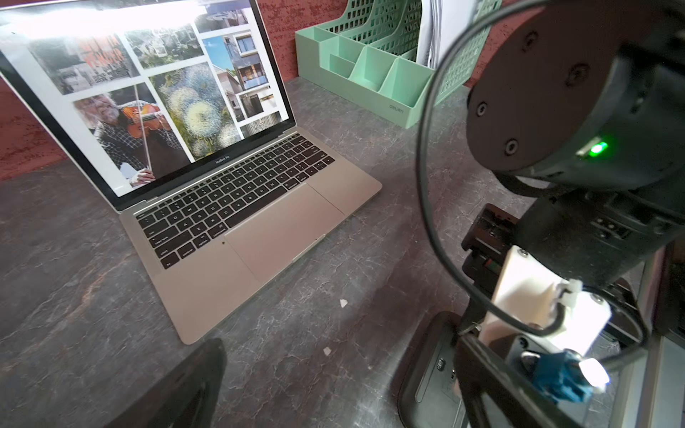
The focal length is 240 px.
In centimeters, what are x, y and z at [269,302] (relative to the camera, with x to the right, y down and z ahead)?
(-7.9, 9.3, 26.6)

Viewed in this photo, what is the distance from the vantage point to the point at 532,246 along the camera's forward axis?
0.504ft

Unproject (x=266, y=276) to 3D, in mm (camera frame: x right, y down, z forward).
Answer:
(-86, 71, 280)

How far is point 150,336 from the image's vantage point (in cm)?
24.1

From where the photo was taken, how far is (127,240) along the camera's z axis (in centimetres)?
30.8

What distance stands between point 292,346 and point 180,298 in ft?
0.43

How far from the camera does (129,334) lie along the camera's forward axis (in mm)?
241

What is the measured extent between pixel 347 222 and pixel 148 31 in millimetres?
338

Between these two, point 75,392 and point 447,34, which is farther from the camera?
point 447,34

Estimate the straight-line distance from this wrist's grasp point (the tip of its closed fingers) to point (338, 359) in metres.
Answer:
0.16

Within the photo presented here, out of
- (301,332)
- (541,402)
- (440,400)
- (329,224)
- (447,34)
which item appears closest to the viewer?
(541,402)

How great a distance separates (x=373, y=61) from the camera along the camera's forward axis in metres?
0.52

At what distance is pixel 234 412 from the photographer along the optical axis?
207 millimetres

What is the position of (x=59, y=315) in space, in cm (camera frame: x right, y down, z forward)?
(-29.3, 10.1, 25.0)

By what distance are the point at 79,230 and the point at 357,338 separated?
0.38 meters

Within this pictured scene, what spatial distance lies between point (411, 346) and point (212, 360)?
212 mm

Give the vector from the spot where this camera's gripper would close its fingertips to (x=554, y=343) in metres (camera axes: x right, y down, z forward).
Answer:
(0.103, 0.009, 0.020)

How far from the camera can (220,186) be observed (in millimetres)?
362

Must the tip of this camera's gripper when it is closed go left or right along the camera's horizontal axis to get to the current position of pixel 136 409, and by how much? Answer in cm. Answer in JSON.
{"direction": "left", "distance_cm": 5.3}

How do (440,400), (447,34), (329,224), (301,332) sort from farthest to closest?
1. (447,34)
2. (329,224)
3. (301,332)
4. (440,400)

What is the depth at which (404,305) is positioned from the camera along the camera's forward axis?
269 millimetres

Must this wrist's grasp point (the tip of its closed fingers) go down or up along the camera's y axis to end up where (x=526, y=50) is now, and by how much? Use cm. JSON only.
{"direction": "up", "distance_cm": 11.2}

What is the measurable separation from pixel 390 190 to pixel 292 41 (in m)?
0.46

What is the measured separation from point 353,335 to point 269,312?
9.2cm

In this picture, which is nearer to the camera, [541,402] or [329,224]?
[541,402]

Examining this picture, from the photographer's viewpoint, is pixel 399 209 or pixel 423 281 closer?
pixel 423 281

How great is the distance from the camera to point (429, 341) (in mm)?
230
